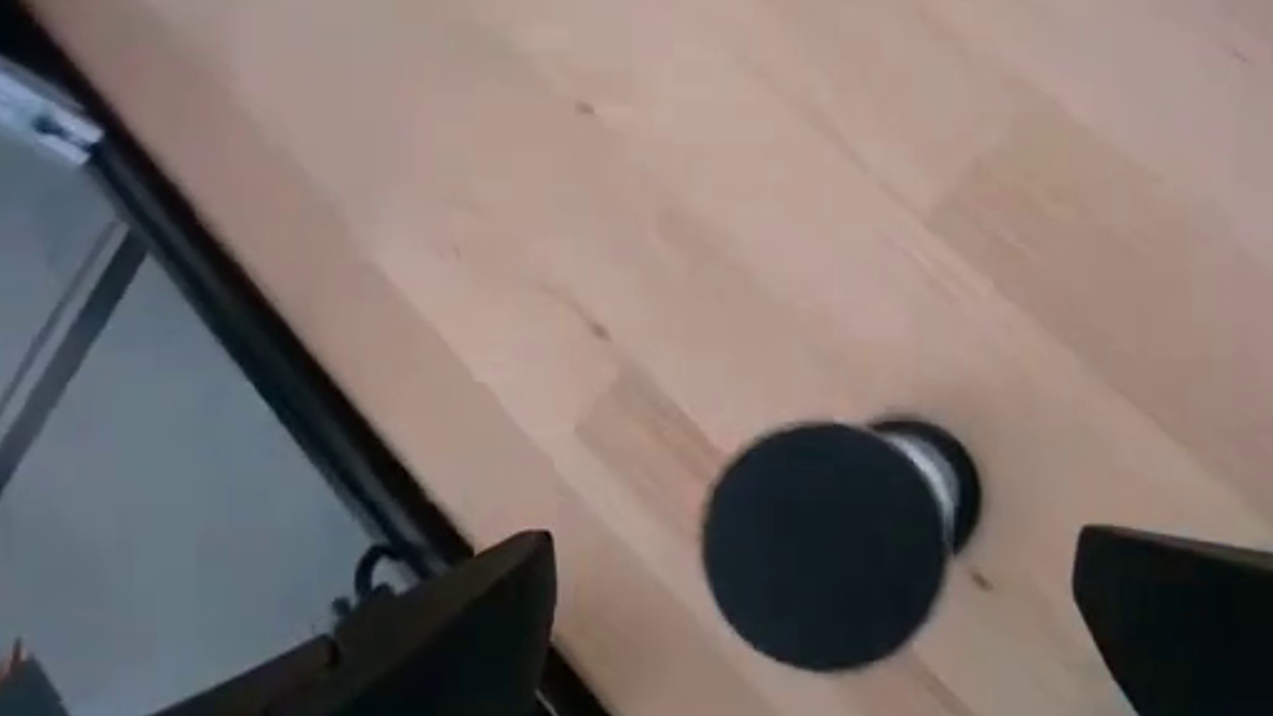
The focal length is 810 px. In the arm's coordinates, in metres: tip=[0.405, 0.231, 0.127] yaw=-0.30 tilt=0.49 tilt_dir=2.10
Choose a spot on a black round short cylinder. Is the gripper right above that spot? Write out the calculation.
Black round short cylinder: at (834, 527)
Spot straight below the gripper: (888, 528)
Gap right in the image ≈ -0.010 m
Gap up in the image ≈ -0.001 m
Image right, in the arm's axes = (cos(yaw), sin(yaw)) = (cos(-0.30), sin(-0.30)) = (0.955, -0.296)
Image up, in the arm's axes = (-sin(yaw), cos(yaw)) = (0.296, 0.955)
Move = gap right × image right + gap up × image up = -0.010 × (0.955, -0.296) + (-0.001) × (0.296, 0.955) = (-0.010, 0.002) m
Goal = tip + move = (0.405, 0.231) + (-0.010, 0.002) = (0.395, 0.233) m
Distance to move = √((-0.010)² + 0.002²) = 0.010 m
Lined up (within 0.02 m)? 0.010 < 0.02, so yes
